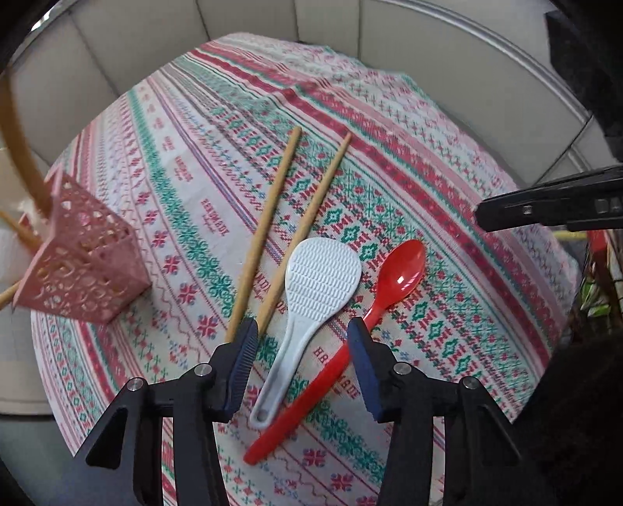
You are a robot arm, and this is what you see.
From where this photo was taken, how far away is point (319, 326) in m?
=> around 0.142 m
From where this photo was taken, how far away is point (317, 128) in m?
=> around 0.200 m
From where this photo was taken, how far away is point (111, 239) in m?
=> around 0.131 m
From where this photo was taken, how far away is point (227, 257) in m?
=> around 0.165 m
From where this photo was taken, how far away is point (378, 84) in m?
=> around 0.216 m
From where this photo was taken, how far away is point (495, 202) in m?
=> around 0.106 m
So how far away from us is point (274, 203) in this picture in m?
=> around 0.172 m
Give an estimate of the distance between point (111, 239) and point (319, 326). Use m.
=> around 0.160 m
